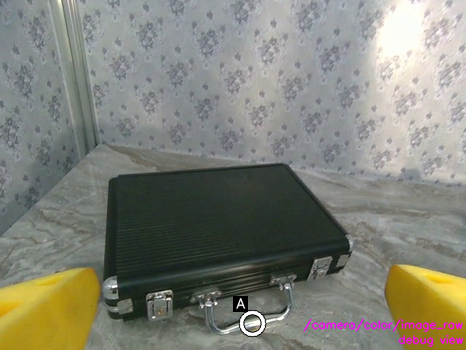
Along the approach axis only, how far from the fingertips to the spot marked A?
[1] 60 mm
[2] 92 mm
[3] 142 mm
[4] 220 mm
3
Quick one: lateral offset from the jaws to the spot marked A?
Right: 14 mm.
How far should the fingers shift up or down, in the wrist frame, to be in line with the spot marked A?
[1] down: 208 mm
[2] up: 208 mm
1
